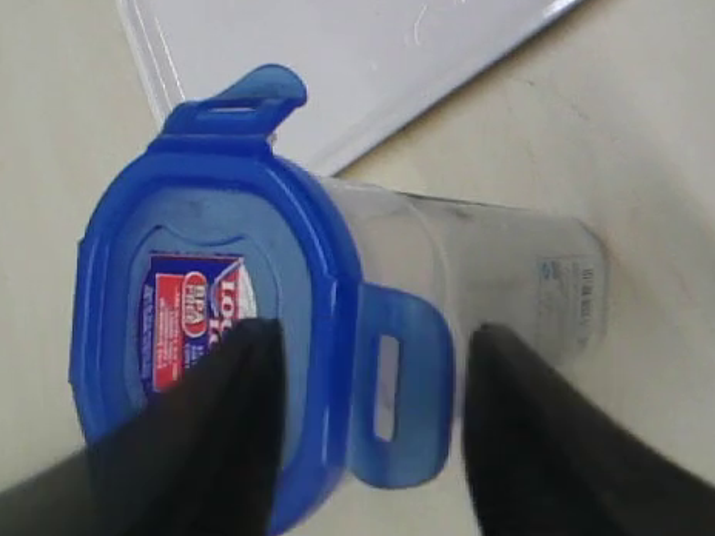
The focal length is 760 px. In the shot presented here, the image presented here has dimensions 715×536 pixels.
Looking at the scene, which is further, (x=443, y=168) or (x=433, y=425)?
(x=443, y=168)

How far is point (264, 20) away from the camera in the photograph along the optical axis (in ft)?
1.262

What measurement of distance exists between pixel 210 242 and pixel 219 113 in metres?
0.028

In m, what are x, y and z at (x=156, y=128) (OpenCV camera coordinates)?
(-0.117, -0.081, 0.440)

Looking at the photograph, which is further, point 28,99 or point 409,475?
point 28,99

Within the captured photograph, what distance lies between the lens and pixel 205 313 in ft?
0.530

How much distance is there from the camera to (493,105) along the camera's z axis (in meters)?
0.310

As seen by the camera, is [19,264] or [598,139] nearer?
[598,139]

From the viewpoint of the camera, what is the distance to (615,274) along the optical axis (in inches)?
11.15

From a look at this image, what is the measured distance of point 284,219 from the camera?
14.5 cm

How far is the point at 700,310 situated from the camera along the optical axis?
0.873 ft

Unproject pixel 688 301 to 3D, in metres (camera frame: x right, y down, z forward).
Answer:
(0.117, 0.012, 0.268)

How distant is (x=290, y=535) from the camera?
0.384m

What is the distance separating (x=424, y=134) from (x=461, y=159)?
0.87 inches

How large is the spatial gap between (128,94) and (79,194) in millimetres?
77

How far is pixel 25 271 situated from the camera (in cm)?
52.6

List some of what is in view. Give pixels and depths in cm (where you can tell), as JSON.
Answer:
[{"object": "tray", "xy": [382, 0], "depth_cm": 33.9}, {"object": "lid", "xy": [199, 339]}]

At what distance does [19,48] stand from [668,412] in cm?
47.2
